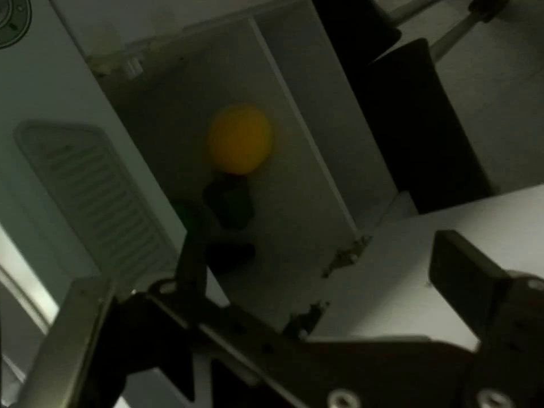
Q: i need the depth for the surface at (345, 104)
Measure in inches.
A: 17.4 inches
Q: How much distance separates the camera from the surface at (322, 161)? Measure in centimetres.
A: 38.6 centimetres
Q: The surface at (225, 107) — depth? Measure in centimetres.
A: 39.9 centimetres
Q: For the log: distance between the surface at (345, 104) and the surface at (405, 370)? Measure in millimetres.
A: 382 millimetres
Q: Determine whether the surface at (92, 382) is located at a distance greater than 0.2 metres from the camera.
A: nope
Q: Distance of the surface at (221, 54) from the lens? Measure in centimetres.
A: 38.2 centimetres
